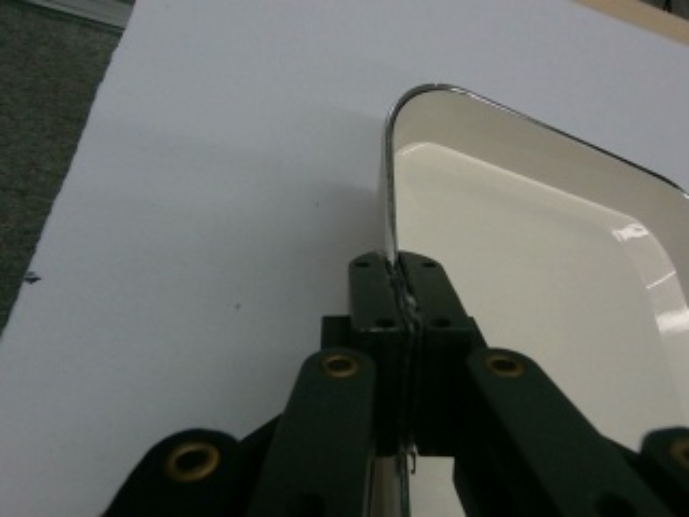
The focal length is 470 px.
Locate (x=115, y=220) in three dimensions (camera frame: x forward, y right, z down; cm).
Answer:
(15.8, -7.7, -1.3)

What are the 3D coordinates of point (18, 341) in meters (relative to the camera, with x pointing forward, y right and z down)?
(0.132, -0.091, 0.023)

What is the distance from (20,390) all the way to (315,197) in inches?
4.66

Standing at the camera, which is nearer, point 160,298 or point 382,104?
point 160,298

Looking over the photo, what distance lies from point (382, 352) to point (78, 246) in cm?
11.7

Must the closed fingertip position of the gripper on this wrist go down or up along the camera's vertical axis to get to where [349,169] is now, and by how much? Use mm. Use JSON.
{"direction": "up", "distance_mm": 47}

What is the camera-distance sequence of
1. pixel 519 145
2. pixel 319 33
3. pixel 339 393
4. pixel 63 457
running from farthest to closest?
pixel 319 33
pixel 519 145
pixel 63 457
pixel 339 393

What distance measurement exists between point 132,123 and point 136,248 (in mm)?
54

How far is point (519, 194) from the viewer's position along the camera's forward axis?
0.187m

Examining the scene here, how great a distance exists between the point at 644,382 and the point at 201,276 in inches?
6.50

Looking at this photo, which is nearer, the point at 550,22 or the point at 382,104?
the point at 382,104

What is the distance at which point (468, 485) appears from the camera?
72 mm

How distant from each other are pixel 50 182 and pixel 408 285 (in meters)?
1.003

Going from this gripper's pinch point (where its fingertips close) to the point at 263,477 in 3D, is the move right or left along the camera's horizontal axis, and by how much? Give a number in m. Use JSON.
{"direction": "left", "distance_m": 0.021}

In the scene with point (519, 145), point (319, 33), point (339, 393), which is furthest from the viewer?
point (319, 33)

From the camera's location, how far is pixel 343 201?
0.654ft

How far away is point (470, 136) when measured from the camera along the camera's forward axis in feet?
0.579

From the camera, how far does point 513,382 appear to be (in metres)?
0.066

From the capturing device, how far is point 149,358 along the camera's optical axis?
14.2 cm

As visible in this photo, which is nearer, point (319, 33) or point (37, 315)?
point (37, 315)

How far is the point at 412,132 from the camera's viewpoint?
0.555ft

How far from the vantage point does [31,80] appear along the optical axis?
98.4 centimetres

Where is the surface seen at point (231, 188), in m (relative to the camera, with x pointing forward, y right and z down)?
(0.181, -0.044, -0.027)

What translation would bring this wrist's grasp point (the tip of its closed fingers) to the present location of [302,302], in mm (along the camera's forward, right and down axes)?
(58, -27, 9)

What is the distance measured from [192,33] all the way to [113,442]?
177 millimetres

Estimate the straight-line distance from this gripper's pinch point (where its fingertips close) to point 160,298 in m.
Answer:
0.080

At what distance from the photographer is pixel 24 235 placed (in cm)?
84.3
